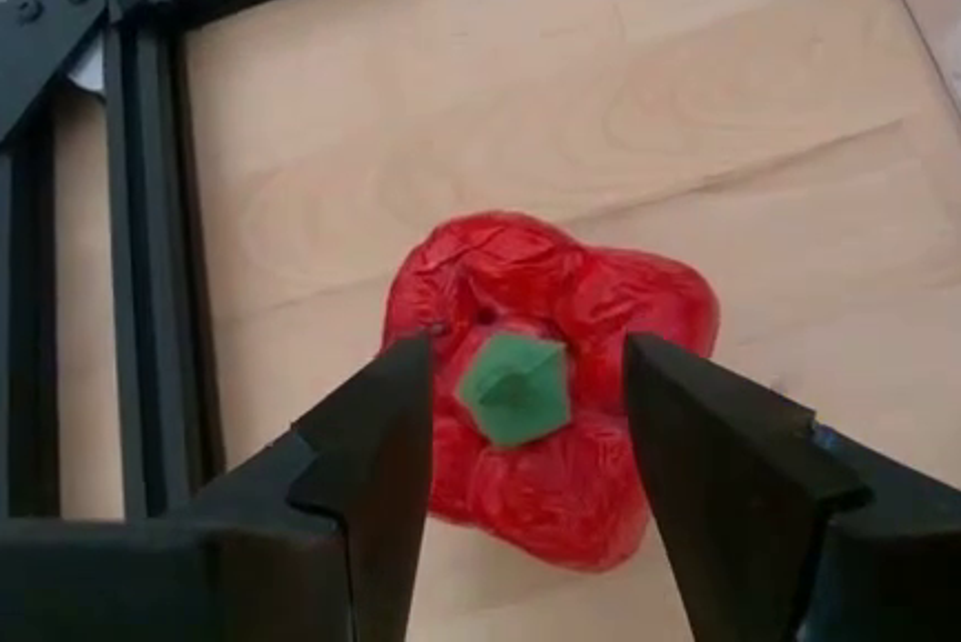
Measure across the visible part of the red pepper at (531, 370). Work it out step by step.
Physical size ≈ 5.5 cm
Endpoints: (474, 524), (578, 245)
Size in pixels = √((578 − 474)² + (524 − 245)²) = 298 px
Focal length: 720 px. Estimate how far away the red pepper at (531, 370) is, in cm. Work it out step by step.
Distance from the camera = focal length × physical size ÷ size in pixels = 720 × 5.5 ÷ 298 = 13.3 cm
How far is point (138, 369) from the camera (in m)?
0.203
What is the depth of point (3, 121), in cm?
23.8
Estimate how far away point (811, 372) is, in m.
0.181
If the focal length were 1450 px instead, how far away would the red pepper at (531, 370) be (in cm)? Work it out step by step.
Distance from the camera = focal length × physical size ÷ size in pixels = 1450 × 5.5 ÷ 298 = 26.8 cm
